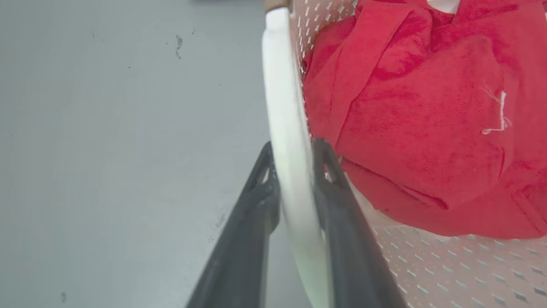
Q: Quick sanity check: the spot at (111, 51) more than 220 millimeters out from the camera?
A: Yes
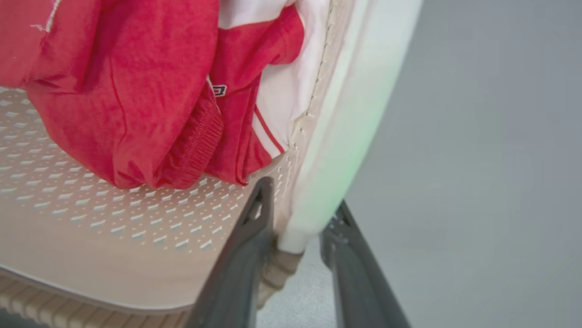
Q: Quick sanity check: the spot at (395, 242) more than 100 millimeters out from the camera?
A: Yes
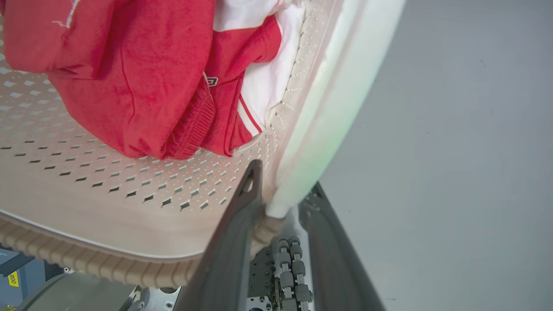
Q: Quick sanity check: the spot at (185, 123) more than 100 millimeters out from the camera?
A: Yes
